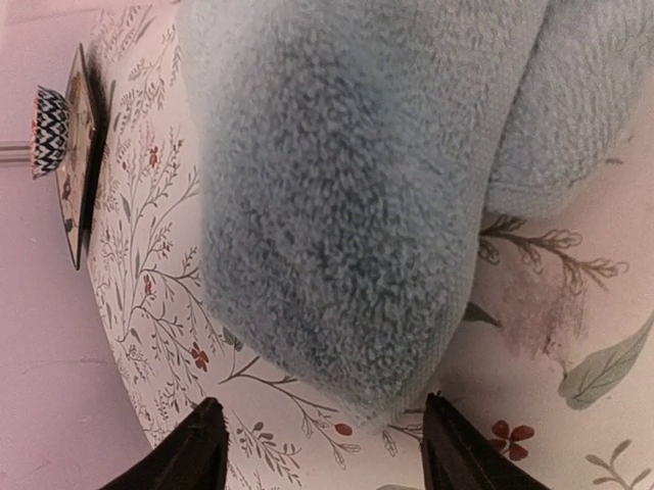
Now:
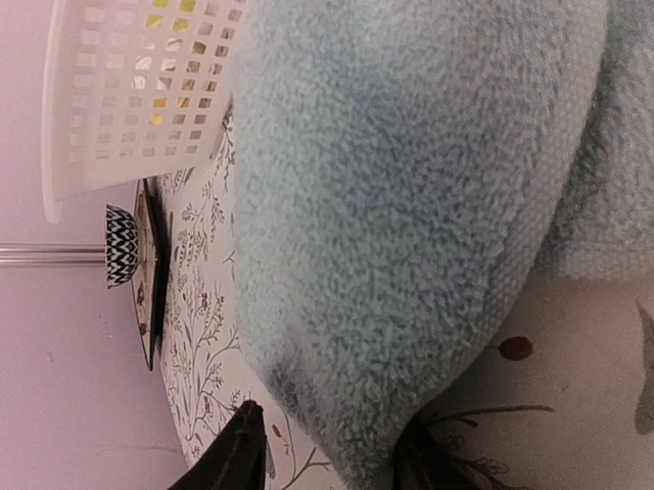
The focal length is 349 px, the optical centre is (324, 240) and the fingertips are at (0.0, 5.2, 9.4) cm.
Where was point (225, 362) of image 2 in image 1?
[177, 220]
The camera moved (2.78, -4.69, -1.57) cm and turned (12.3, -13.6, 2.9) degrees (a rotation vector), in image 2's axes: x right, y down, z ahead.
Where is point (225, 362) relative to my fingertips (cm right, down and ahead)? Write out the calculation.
Match in image 1: (177, 220)
Lens distortion: too large to triangulate
Depth by eye ≈ 20.9 cm
Right of the camera ≈ -6.4 cm
Down from the camera ≈ 7.9 cm
Offset = (right, down, depth) - fingertips = (-6.4, 7.9, 20.9) - (0.0, 5.2, 9.4) = (-6.4, 2.7, 11.5) cm
If I closed now, would that point be between the fingertips? no
